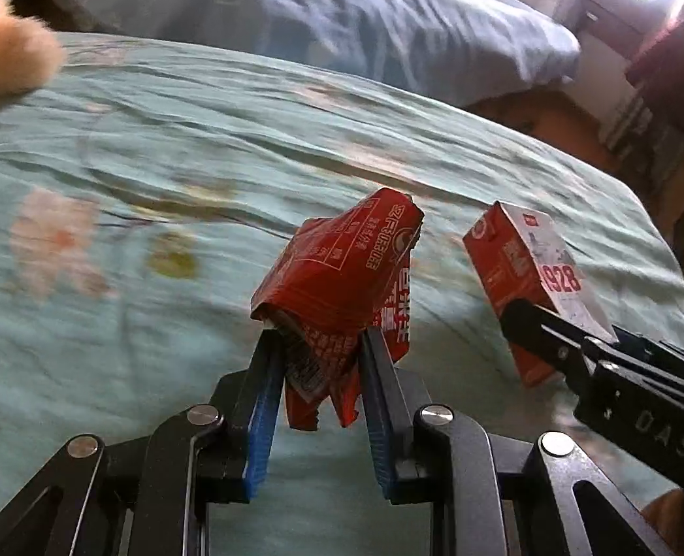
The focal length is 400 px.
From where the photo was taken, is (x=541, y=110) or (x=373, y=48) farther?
(x=541, y=110)

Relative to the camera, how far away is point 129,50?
0.27 metres

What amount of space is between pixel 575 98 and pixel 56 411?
2851 millimetres

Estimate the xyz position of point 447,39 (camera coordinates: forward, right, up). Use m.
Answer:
(0.558, 0.179, 0.381)

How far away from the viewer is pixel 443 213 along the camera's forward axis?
0.24m

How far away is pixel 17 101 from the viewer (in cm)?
19.8

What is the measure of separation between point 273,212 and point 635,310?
26.9cm

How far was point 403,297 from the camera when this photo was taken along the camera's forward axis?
123 millimetres

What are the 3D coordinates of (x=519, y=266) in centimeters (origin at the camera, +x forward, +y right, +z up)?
(17.5, 8.2, 0.4)

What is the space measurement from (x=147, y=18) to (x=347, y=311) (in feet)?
1.57

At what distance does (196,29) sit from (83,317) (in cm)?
36.3

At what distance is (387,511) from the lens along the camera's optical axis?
0.13m

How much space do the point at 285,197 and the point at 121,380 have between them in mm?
125

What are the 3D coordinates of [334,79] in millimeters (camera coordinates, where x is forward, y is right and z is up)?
(316, -5, 169)

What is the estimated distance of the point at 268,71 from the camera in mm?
295

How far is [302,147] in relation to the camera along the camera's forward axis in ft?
0.79

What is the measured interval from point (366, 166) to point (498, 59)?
0.70 metres

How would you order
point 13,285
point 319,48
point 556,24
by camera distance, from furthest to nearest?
point 556,24, point 319,48, point 13,285

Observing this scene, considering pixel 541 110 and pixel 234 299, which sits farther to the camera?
pixel 541 110

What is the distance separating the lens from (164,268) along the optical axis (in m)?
0.16

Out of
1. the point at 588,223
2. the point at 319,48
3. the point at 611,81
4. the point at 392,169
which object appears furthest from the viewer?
the point at 611,81

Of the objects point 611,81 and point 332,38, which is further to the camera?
point 611,81

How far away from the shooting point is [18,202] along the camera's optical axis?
0.508 ft
